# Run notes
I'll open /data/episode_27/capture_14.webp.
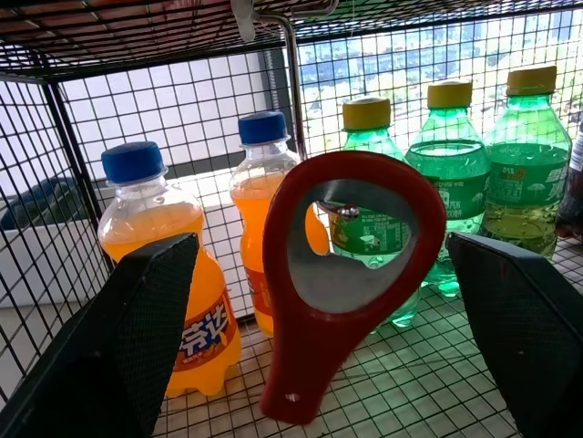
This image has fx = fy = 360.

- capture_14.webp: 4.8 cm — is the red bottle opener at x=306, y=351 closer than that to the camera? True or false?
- false
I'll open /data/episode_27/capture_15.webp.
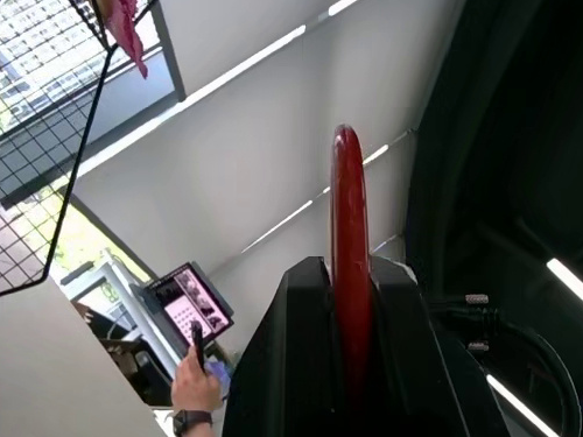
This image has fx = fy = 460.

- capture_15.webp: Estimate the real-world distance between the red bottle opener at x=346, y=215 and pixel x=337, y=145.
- 1.5 cm
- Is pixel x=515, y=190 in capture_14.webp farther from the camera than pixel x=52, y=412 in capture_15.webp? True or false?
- false
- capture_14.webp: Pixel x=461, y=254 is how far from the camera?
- 9.7 cm
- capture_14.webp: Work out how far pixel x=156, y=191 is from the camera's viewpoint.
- 20.2 cm
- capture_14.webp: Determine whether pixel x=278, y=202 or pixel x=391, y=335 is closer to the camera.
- pixel x=278, y=202
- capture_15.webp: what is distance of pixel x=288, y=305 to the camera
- 7.1 cm
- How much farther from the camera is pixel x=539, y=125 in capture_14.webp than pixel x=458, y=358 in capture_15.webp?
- 19.3 cm
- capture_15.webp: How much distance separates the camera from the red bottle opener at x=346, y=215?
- 7.9 cm
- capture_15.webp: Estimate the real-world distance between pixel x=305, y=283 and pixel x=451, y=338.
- 2.4 cm
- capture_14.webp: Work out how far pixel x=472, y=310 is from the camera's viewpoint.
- 8.9 cm
